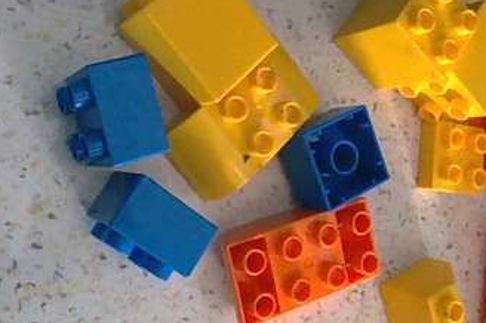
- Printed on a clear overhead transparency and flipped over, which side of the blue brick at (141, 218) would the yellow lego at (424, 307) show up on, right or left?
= left
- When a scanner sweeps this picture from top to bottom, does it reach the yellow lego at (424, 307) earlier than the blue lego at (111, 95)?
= no
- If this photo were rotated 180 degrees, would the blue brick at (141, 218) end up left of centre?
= no
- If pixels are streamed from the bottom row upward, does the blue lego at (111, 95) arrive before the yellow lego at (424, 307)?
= no
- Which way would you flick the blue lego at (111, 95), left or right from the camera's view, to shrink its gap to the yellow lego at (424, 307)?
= right
